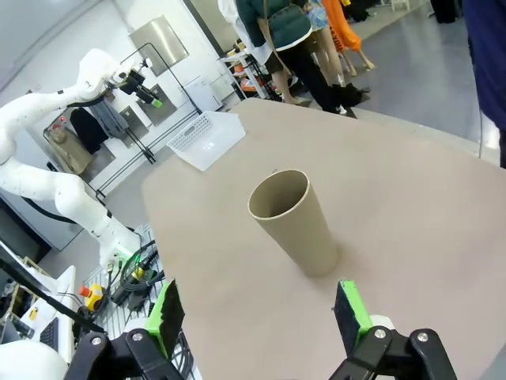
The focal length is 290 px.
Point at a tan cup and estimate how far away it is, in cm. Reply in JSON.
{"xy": [296, 214], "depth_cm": 33.1}
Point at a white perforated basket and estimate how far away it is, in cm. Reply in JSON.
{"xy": [208, 146], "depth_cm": 90.8}
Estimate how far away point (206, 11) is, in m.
3.517
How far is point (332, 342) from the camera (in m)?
0.345
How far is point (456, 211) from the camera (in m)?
0.368
